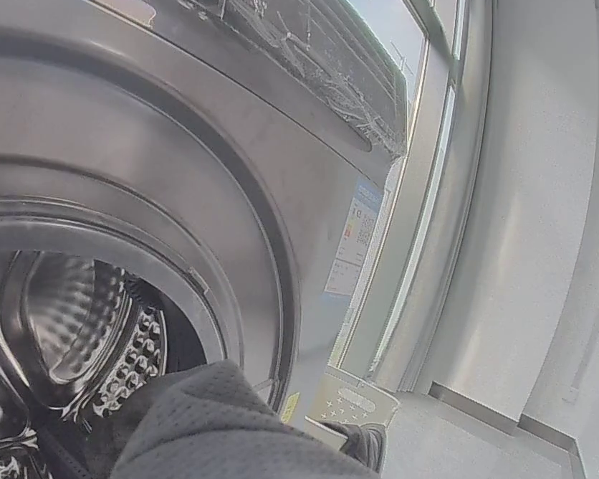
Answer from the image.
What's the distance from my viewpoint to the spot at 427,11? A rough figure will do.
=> 2.0 m
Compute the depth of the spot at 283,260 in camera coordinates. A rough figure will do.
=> 0.3 m
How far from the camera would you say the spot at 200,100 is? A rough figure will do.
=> 0.2 m
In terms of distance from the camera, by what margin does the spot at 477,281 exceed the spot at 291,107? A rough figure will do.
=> 2.1 m
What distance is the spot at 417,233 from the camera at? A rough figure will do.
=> 2.2 m
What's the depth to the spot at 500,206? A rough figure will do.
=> 2.3 m
